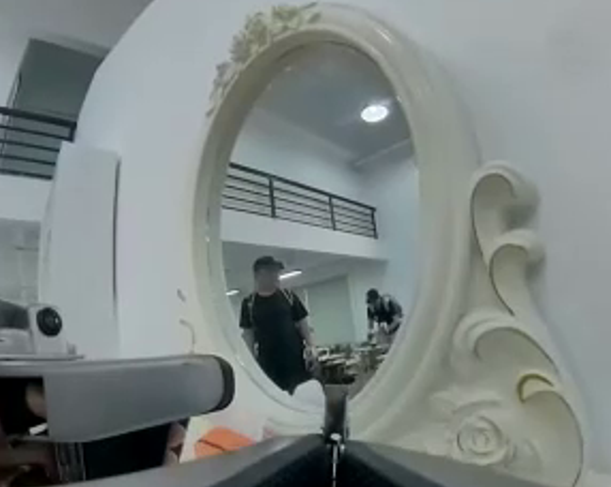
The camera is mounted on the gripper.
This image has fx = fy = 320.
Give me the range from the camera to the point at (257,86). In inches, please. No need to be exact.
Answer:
21
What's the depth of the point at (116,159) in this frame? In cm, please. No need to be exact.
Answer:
124
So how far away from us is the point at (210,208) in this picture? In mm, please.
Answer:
601
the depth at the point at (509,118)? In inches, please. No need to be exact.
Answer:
10
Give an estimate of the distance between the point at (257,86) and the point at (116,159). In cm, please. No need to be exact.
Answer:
98
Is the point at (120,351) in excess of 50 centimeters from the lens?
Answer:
Yes.
